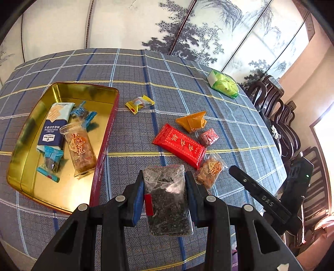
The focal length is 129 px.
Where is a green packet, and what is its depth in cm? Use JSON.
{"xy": [224, 85], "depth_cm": 45.4}
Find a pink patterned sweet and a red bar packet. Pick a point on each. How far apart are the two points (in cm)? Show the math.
Pink patterned sweet: pixel (209, 137), depth: about 28.4 cm
Red bar packet: pixel (180, 145), depth: about 26.1 cm
Offset in the image plane: about 7.1 cm
Depth offset = 28.4 - 26.1 = 2.3 cm
Distance = sqrt(offset in the image plane^2 + depth offset^2) = sqrt(7.1^2 + 2.3^2) = 7.5 cm
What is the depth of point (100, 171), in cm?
17.2
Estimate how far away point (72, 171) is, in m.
0.173
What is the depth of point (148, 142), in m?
0.252
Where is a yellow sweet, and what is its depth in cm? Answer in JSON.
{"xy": [138, 104], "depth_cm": 26.7}
